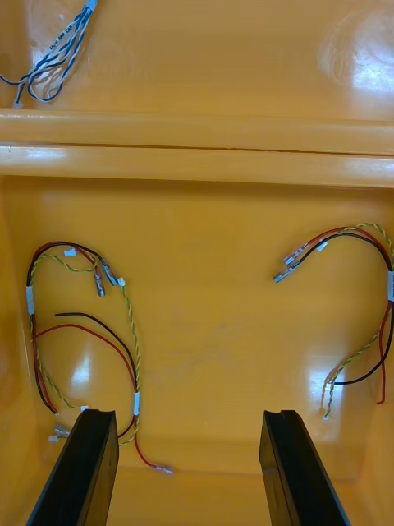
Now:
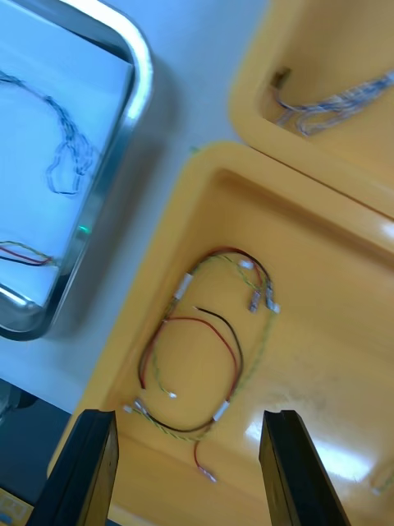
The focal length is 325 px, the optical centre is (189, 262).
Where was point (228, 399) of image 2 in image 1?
[136, 389]
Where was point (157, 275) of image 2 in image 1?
out of view
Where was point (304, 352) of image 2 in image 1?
[176, 312]
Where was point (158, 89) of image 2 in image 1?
out of view
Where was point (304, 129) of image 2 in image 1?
[43, 96]
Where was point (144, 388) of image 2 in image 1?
[55, 412]
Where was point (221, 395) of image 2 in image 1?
[129, 388]
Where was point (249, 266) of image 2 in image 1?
[74, 253]
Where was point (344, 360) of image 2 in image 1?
[219, 303]
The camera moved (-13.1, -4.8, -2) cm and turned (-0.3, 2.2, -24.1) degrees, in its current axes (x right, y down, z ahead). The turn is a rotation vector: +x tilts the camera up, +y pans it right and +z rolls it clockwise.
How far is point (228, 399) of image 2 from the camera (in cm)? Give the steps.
Same point in image 1: (136, 389)
Lens distortion: small
Corrected for the turn = (136, 389) rotated by (0.3, -2.2, 24.1) degrees = (76, 353)
Parallax in x = 76 - 228 = -152 px
Pixels from centre = 76 - 189 = -113 px
Depth = (focal length * move right - pixels from centre * move ahead) / parallax = (325 * (-13.1) - (-113) * (-2)) / (-152) = (-4257.5 - 226) / (-152) = -4483.5 / (-152) = 29.5 cm
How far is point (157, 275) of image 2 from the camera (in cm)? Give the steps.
Same point in image 1: out of view, so can't triangulate
Depth by eye: about 20.2 cm
